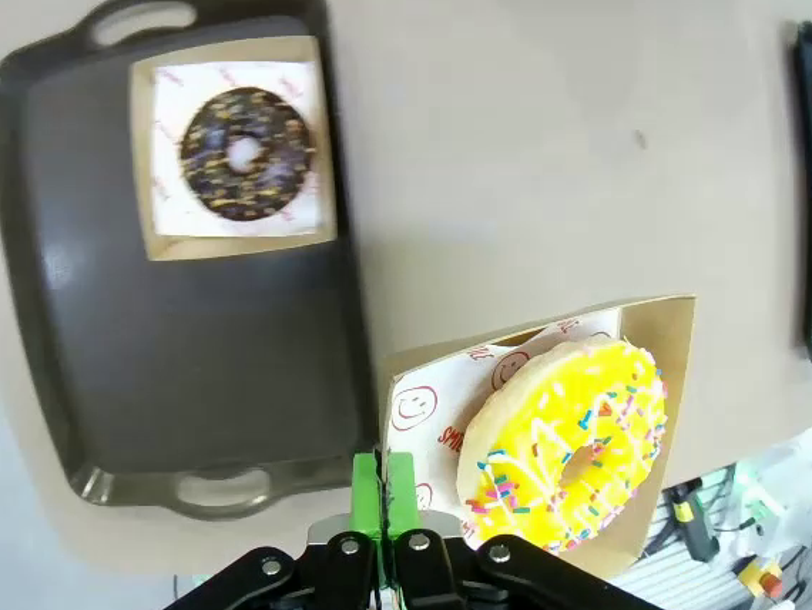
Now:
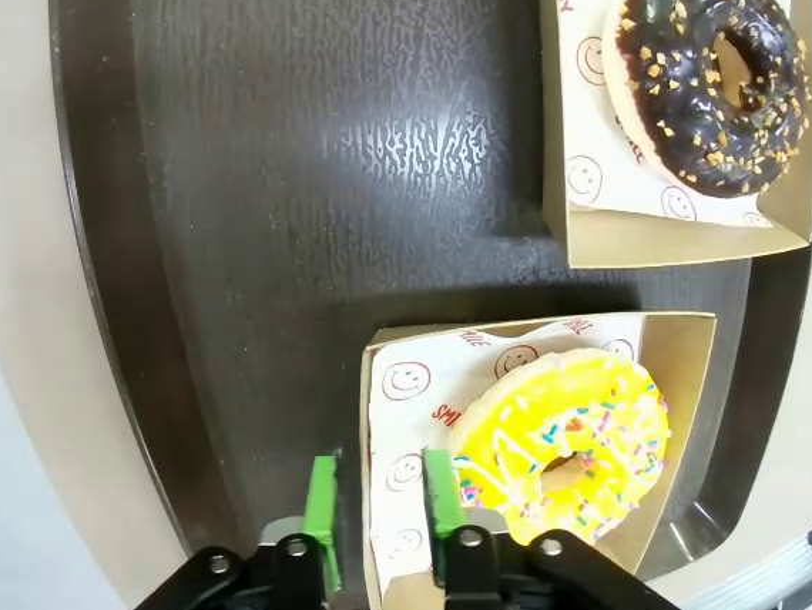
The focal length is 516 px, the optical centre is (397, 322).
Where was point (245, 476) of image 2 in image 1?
[70, 378]
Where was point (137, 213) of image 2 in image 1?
[25, 251]
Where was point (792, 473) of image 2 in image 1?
hidden
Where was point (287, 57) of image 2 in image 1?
[73, 186]
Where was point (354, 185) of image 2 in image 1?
[100, 237]
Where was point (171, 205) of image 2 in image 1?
[38, 248]
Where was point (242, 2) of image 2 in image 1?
[58, 163]
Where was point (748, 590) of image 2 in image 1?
hidden
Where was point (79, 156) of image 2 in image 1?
[1, 228]
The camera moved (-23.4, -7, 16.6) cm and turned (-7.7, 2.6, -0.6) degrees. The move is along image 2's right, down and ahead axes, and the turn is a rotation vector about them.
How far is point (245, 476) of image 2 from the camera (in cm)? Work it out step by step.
Same point in image 1: (70, 378)
Lens distortion: too large to triangulate
Depth by eye ≈ 20.3 cm
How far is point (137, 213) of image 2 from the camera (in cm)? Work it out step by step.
Same point in image 1: (25, 251)
Lens distortion: too large to triangulate
Depth by eye ≈ 15.4 cm
